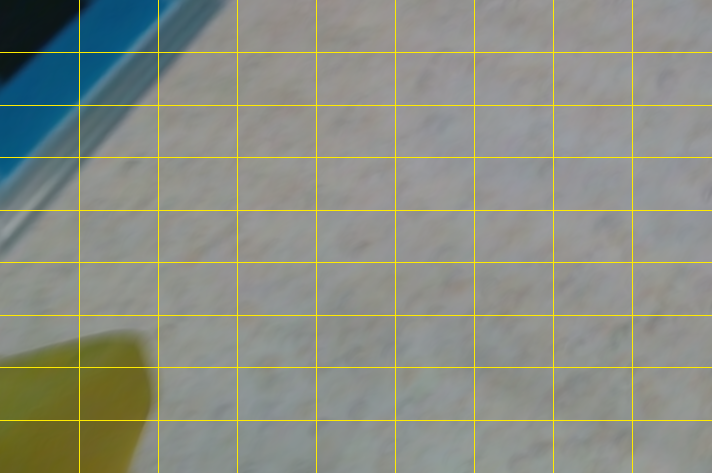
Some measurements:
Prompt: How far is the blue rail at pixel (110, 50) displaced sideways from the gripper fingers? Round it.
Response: left 20 cm

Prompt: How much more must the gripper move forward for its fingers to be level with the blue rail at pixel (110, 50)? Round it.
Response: 27 cm

